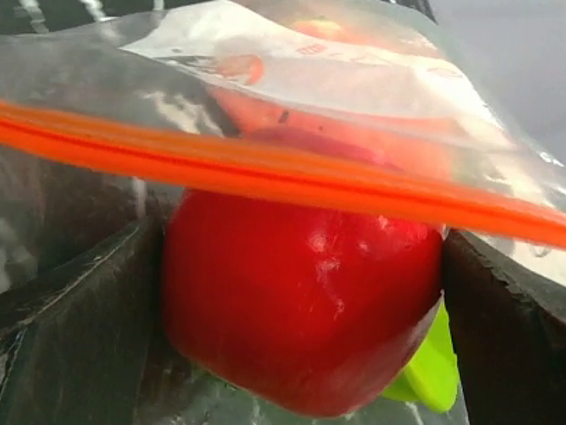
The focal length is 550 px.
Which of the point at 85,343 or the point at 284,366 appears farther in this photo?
the point at 284,366

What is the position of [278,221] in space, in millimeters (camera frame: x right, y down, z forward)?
(-1, 2, 122)

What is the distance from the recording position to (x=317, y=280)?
11.9cm

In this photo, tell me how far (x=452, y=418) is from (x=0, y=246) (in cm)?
28.0

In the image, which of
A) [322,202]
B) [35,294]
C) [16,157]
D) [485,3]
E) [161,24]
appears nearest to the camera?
[35,294]

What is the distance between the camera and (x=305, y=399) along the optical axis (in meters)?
0.130

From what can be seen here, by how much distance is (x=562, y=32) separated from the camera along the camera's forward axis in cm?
51.4

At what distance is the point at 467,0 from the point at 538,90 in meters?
0.118

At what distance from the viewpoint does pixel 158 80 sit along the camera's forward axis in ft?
0.584

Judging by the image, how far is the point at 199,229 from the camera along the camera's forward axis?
0.129 meters

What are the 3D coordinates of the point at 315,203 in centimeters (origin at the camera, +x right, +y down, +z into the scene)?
(0.7, -0.2, 11.9)

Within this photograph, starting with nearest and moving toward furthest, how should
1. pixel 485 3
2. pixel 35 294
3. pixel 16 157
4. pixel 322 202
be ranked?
pixel 35 294 → pixel 322 202 → pixel 16 157 → pixel 485 3

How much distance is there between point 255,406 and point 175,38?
0.131 meters

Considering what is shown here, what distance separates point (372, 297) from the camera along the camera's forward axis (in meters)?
0.123

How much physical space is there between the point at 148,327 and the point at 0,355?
64mm

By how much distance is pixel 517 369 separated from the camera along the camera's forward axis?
0.092m

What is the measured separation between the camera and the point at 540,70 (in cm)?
53.5

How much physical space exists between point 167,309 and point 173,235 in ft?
0.060

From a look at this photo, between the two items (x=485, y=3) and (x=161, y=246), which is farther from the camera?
(x=485, y=3)

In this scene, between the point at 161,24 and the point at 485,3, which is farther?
the point at 485,3

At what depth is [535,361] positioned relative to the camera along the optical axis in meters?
0.085

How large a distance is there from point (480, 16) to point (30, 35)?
0.501m

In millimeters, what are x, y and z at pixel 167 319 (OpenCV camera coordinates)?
(-28, 26, 139)
